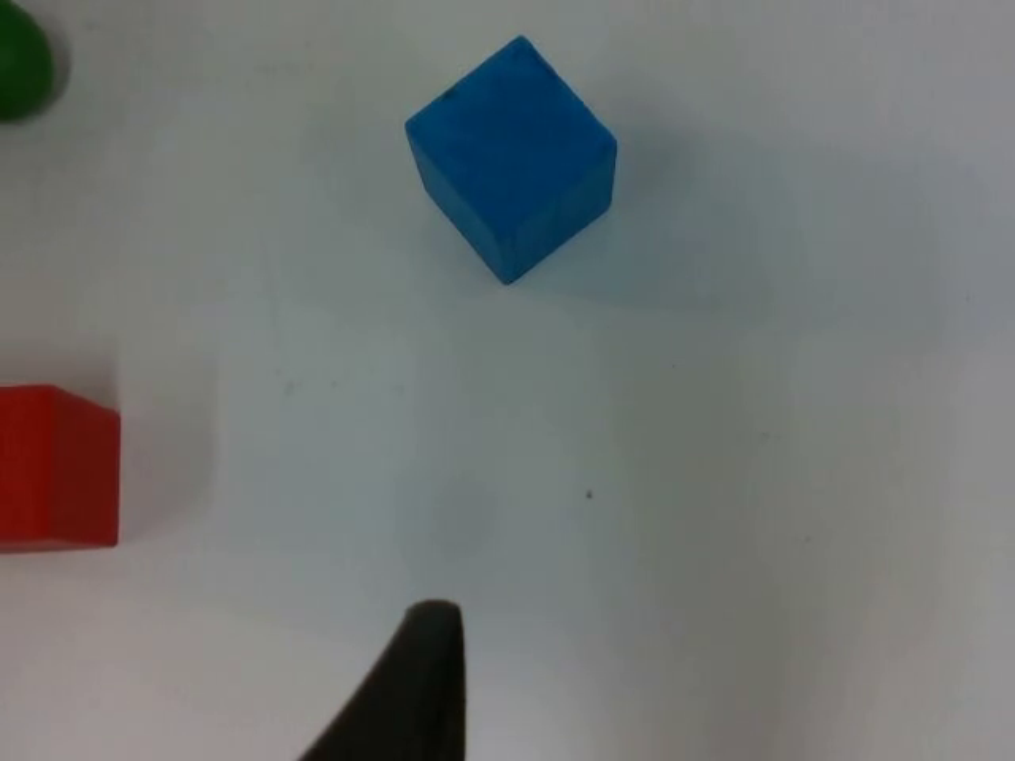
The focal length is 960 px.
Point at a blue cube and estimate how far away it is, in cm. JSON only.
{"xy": [511, 157], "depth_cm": 30.5}
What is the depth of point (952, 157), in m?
0.353
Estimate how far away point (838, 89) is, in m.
0.361
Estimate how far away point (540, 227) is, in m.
0.318
